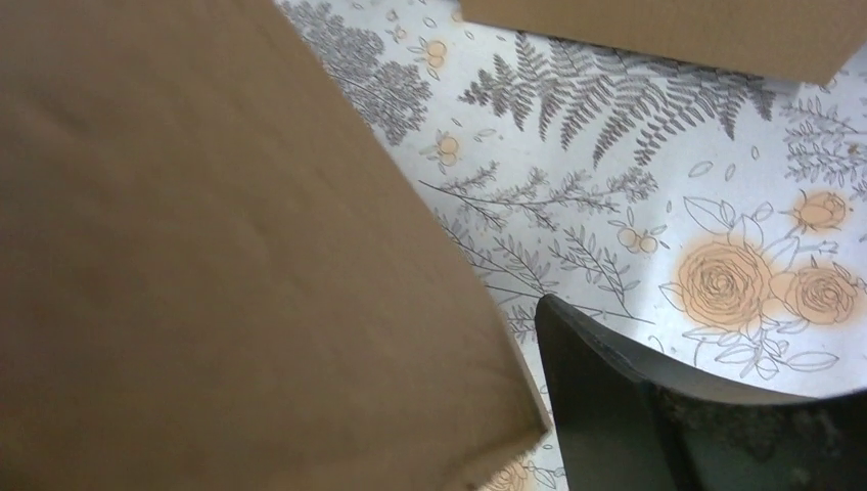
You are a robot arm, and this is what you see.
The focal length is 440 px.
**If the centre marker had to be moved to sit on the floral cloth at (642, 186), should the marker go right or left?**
right

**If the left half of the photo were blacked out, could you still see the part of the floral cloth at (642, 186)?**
yes

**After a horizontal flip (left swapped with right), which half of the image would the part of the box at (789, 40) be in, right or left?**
left

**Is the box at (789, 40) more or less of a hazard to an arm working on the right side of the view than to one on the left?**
more

